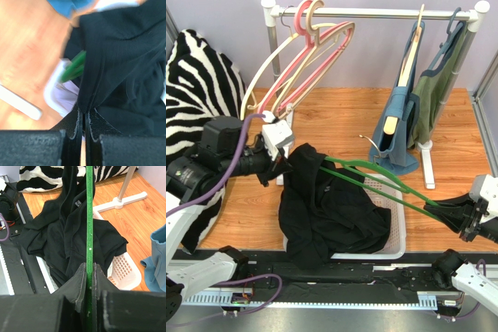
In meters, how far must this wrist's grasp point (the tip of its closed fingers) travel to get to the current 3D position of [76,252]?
0.27

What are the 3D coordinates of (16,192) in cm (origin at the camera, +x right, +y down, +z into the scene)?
(-24.8, -20.9, 55.9)

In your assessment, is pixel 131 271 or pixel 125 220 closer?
pixel 131 271

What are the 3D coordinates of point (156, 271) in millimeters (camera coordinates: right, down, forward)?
(243, 74, 478)

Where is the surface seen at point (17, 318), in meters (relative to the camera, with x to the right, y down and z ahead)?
(-0.014, 0.015, 0.031)

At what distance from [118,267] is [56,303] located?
516mm

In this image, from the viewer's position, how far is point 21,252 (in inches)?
22.40

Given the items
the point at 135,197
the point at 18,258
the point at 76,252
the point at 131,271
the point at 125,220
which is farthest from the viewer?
the point at 135,197

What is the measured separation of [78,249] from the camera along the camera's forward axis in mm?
425

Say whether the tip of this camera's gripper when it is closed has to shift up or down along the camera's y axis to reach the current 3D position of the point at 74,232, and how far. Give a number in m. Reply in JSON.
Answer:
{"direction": "up", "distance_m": 0.063}

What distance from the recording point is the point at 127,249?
618 millimetres

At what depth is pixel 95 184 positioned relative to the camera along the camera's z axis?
0.83m

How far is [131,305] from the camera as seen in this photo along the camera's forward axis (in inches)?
1.25

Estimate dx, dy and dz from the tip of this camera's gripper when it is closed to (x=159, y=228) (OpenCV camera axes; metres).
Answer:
(0.182, -0.066, 0.204)

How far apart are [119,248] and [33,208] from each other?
451 mm

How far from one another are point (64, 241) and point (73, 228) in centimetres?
4.6

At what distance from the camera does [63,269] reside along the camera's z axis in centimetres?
42.7

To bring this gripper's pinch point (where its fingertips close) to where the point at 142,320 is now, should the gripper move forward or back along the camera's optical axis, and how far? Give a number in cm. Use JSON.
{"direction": "back", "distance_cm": 12.0}

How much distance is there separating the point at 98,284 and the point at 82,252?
0.34 metres

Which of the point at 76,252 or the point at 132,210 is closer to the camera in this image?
the point at 76,252

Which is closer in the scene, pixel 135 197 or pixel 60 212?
pixel 60 212

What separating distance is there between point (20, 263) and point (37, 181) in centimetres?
40.4

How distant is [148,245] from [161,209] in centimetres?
26.1

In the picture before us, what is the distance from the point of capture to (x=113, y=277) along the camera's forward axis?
54.8 cm

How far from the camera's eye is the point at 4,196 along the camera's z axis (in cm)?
51.1

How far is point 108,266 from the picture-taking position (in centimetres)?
47.7

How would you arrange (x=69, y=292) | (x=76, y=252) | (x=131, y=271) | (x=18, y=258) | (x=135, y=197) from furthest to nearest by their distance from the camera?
1. (x=135, y=197)
2. (x=18, y=258)
3. (x=131, y=271)
4. (x=76, y=252)
5. (x=69, y=292)
